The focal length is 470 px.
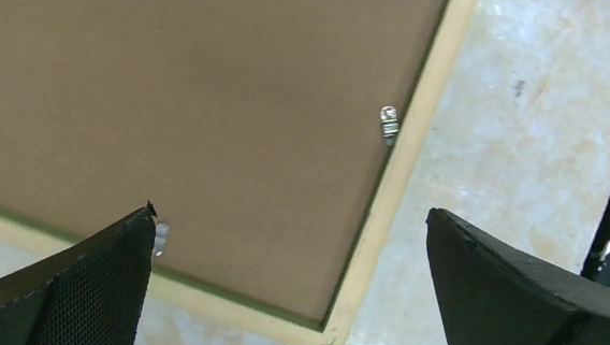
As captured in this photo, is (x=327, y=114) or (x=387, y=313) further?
(x=387, y=313)

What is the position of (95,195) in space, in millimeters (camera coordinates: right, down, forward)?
(-132, 14, 286)

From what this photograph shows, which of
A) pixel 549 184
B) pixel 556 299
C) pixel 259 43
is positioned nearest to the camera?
pixel 556 299

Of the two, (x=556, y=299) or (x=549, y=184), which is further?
(x=549, y=184)

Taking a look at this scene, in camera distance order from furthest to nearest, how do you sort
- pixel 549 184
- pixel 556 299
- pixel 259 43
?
pixel 549 184
pixel 259 43
pixel 556 299

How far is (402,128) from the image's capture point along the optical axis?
0.908 ft

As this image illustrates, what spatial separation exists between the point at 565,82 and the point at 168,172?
251mm

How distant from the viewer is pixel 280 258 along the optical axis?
291mm

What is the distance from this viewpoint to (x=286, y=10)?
0.271 m

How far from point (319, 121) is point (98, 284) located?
0.632 feet

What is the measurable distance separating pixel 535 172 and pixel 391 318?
0.130 meters

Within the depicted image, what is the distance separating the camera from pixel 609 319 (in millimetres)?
66

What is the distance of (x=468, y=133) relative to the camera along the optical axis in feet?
0.957

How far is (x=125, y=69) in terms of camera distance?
276mm

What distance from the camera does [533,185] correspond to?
0.296 metres

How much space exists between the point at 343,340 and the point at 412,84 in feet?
0.529

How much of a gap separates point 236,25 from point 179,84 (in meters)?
0.049

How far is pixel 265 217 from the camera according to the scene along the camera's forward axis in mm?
287

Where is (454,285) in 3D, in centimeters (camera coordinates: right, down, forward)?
(3.9, 3.0, 12.4)

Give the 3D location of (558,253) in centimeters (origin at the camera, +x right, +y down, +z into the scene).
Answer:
(16.2, 5.1, 30.1)

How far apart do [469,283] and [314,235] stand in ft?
0.585

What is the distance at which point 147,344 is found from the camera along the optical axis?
0.309 meters
